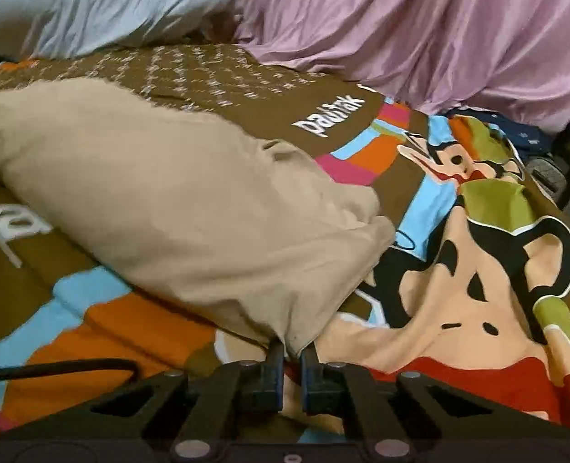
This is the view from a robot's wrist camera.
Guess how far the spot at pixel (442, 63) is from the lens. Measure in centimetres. 115.5 centimetres
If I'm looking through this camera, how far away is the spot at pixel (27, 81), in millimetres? 544 millimetres
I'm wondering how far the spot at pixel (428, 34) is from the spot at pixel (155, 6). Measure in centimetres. 97.3 centimetres
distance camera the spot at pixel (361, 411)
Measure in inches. 2.7 inches
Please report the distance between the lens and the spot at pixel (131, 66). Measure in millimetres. 720 millimetres
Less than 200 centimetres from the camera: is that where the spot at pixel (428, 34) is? Yes
